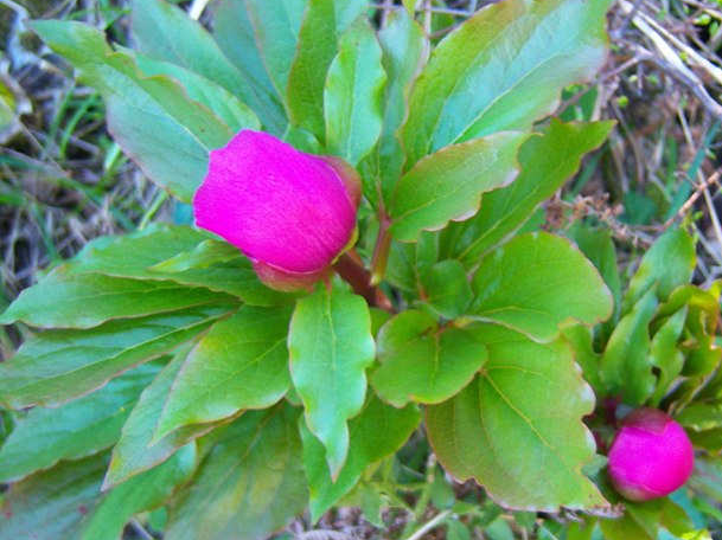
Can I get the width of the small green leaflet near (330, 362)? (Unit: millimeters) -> about 24mm
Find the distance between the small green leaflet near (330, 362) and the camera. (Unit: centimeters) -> about 36.0cm
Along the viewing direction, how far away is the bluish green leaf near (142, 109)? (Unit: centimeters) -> about 39.7cm
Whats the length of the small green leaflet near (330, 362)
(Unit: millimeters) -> about 57mm
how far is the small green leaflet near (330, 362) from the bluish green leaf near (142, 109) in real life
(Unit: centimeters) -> about 11.3cm
